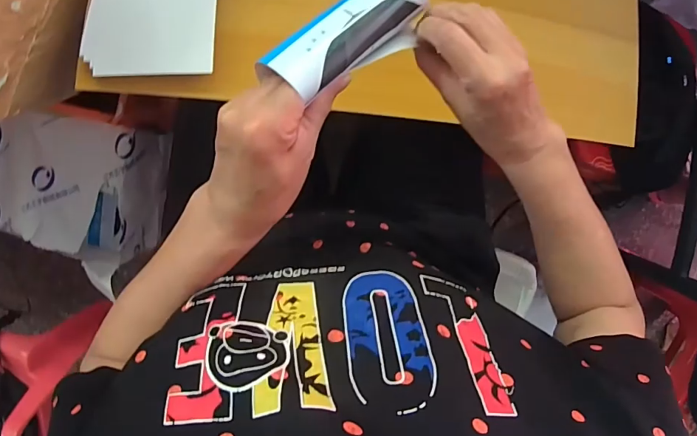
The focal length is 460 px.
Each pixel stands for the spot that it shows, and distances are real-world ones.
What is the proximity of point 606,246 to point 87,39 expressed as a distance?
0.503 meters

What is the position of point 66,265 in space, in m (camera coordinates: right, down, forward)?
(-0.752, 0.151, 1.048)

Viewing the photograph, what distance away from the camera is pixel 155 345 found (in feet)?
0.859

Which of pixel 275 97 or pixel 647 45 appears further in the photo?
pixel 647 45

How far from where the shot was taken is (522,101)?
27.4cm

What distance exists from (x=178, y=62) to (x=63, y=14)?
0.181 meters

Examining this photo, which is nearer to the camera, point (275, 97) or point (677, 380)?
point (275, 97)

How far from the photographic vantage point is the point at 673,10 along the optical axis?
0.836m

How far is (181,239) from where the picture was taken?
1.020 ft

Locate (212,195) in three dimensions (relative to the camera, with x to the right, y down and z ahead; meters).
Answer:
(-0.091, -0.014, 0.295)

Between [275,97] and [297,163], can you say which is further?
[297,163]

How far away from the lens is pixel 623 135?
1.401 feet

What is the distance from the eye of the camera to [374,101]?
414mm

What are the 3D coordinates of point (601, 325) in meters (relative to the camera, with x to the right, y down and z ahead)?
(0.207, 0.095, 0.329)

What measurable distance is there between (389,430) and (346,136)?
17.01 inches

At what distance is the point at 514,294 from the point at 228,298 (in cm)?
50.5

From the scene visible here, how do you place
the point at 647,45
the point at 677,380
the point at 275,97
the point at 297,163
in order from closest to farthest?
the point at 275,97, the point at 297,163, the point at 647,45, the point at 677,380

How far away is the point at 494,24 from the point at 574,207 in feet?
0.517

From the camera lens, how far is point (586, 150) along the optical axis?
1.831 feet

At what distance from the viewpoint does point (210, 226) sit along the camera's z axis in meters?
0.301

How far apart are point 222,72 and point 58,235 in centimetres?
55.5

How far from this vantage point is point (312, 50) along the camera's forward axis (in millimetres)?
252

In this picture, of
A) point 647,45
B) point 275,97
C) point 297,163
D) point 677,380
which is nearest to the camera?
point 275,97
